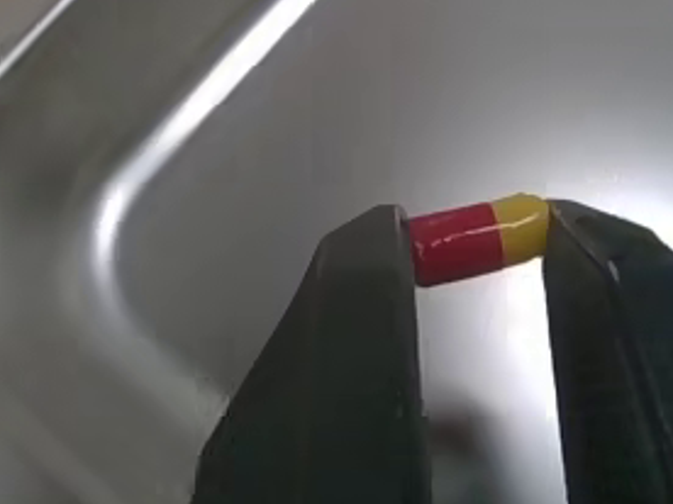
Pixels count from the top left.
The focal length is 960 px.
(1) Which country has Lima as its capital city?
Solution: Peru
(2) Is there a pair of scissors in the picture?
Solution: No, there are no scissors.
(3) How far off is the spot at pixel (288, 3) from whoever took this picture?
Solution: From where the picture was taken, the spot at pixel (288, 3) is about 16.5 centimetres away.
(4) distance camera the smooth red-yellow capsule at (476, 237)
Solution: The camera is separated from the smooth red-yellow capsule at (476, 237) by 9.9 centimetres.
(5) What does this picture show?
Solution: It shows a dark two-fingered gripper holding a red and yellow capsule over a shiny grey surface.
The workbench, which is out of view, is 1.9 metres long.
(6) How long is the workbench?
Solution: The workbench is 1.9 metres long.
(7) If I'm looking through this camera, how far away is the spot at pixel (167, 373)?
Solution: The spot at pixel (167, 373) is at a depth of 14.6 centimetres.
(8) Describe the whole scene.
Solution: Two dark gripper fingers hold a small, shiny capsule that is red on one side and yellow on the other. Behind them is a smooth, grey, metallic-looking surface with a raised or curved edge on the left. Bright light reflects off the surface on the right.
